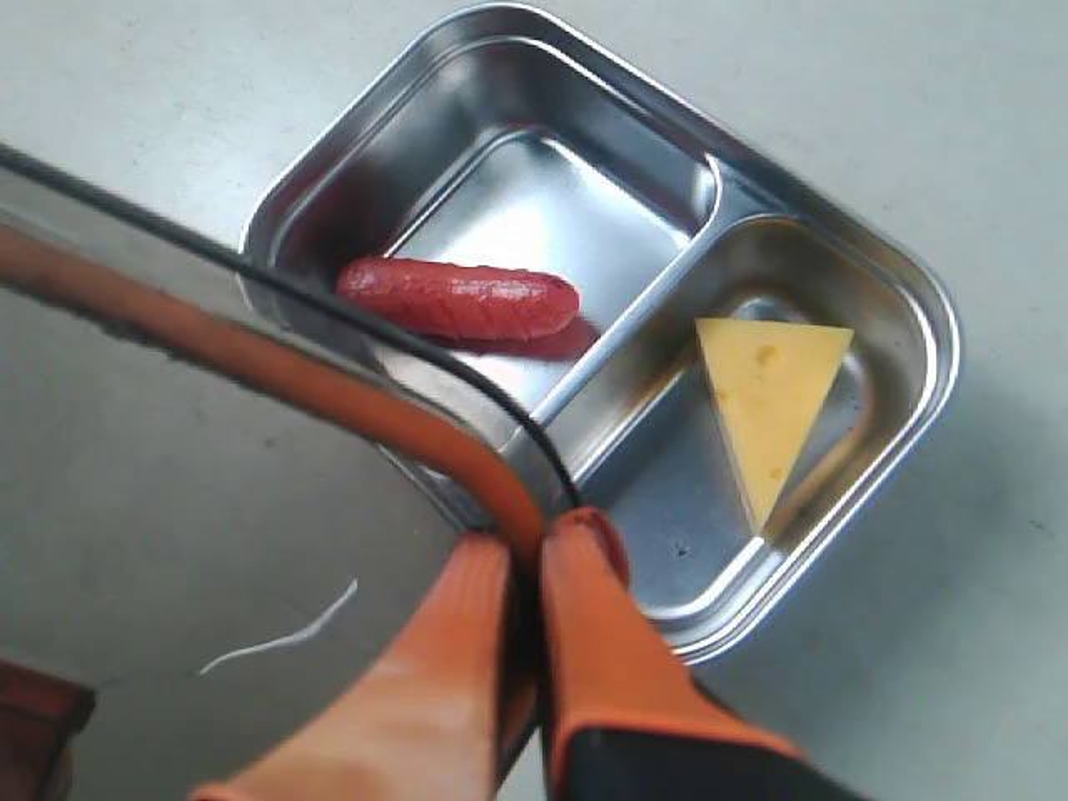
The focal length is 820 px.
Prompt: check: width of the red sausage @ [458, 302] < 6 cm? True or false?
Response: True.

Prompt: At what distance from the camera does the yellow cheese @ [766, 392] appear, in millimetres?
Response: 270 mm.

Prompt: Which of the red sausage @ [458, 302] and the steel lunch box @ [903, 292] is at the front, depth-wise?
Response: The steel lunch box.

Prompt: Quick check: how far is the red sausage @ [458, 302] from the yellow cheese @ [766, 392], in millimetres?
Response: 117 mm.

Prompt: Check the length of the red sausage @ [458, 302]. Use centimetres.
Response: 9 cm.

